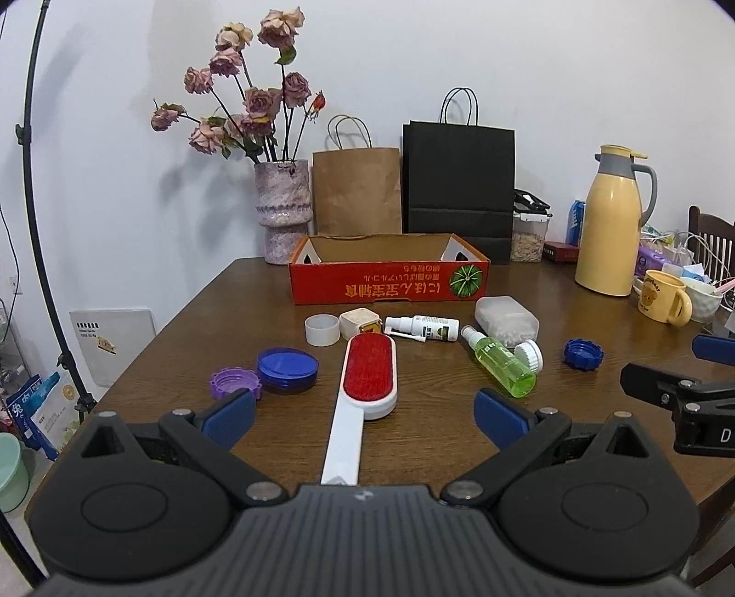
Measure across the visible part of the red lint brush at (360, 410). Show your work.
Actual size ≈ 4.6 cm
Opposite edges: (335, 405), (385, 415)
Apparent size = √((385 - 335)² + (415 - 405)²) = 51 px
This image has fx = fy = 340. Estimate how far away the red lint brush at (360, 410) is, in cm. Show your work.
Depth = focal length × actual size / apparent size = 340 × 4.6 / 51 = 30.7 cm
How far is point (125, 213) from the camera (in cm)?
80.8
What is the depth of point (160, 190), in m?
0.792
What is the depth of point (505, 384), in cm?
32.8
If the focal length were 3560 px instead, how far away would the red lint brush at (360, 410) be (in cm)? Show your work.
Depth = focal length × actual size / apparent size = 3560 × 4.6 / 51 = 321.1 cm
